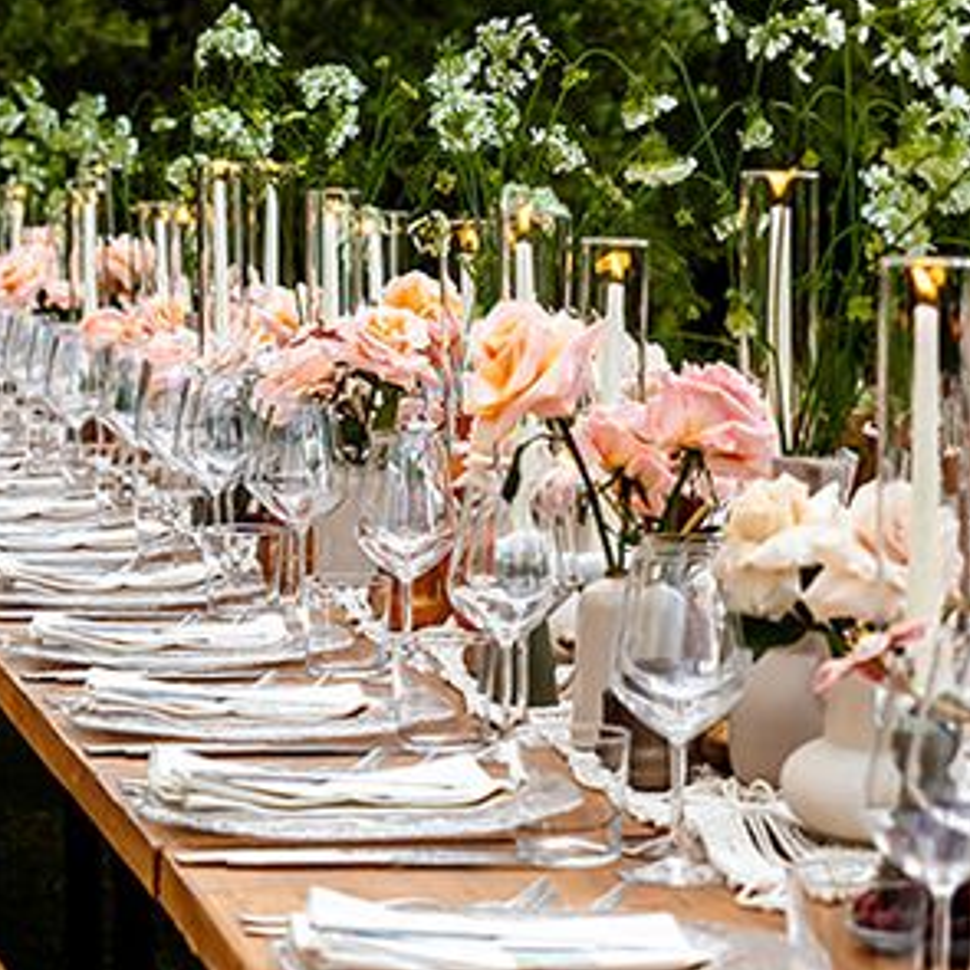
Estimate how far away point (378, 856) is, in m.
2.82
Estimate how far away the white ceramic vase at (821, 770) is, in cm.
289.8
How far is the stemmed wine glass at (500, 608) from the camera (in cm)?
325.8
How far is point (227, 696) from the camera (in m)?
3.53
